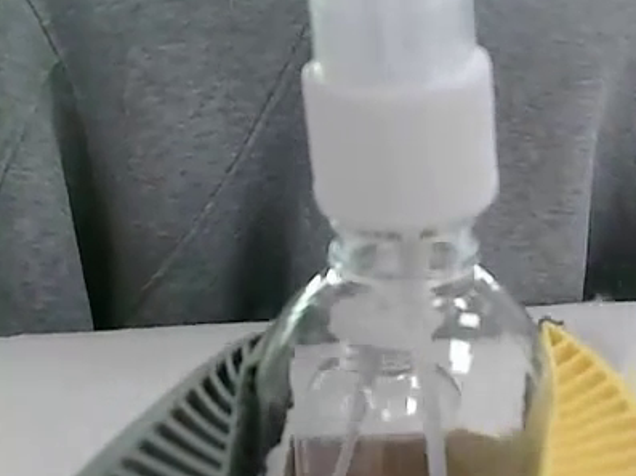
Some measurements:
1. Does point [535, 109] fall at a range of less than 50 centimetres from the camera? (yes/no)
yes
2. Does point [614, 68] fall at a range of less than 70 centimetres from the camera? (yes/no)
yes
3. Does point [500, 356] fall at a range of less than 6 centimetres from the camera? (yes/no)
no
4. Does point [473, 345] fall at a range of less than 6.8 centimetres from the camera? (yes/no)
no
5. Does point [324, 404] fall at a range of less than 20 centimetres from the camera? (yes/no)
yes
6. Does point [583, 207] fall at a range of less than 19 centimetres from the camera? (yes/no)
no
